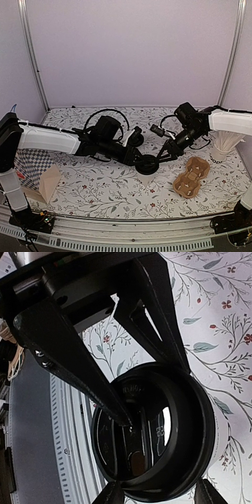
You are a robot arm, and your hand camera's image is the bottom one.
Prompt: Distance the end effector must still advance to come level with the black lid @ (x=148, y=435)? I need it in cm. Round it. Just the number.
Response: 2

